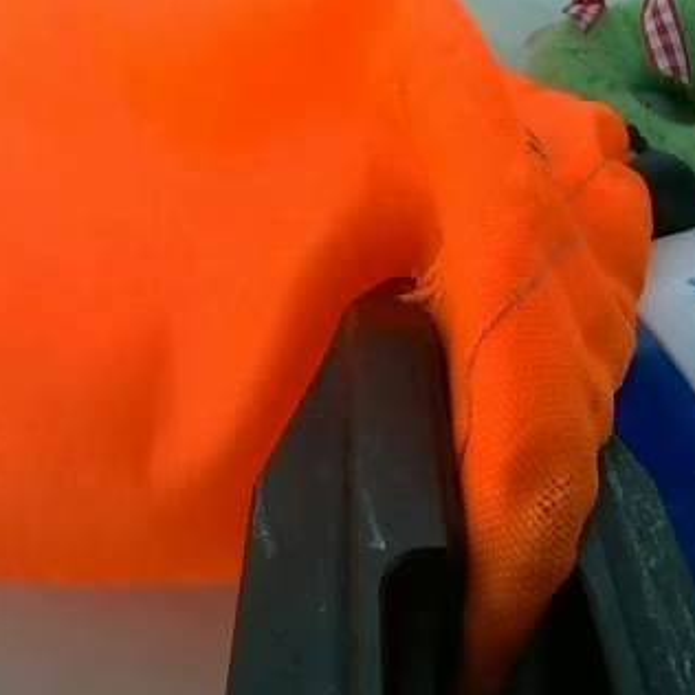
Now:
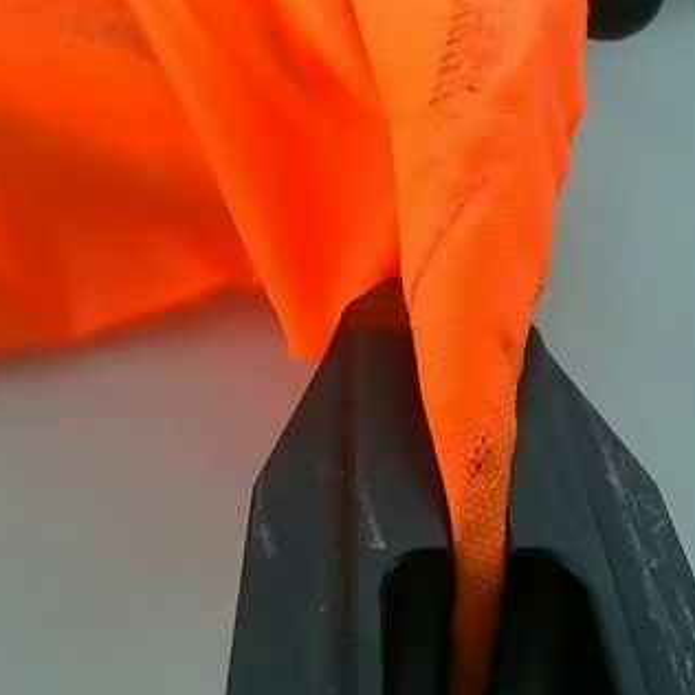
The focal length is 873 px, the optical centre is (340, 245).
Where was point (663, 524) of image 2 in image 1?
on the gripper
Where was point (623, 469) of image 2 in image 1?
on the gripper
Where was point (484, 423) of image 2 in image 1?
moved
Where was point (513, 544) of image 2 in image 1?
on the gripper
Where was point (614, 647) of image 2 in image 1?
on the gripper
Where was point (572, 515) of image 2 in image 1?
on the gripper
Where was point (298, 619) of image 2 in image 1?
on the gripper
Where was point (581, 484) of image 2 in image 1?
on the gripper
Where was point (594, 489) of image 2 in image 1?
on the gripper
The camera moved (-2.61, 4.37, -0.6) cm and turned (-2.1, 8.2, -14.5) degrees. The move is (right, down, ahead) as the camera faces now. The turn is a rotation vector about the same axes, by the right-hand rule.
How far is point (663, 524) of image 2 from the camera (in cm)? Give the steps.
Match in image 1: it moves with the camera, so can't triangulate
Depth ~ 6.3 cm
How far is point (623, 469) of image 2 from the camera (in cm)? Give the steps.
Match in image 1: it moves with the camera, so can't triangulate
Depth ~ 6.5 cm
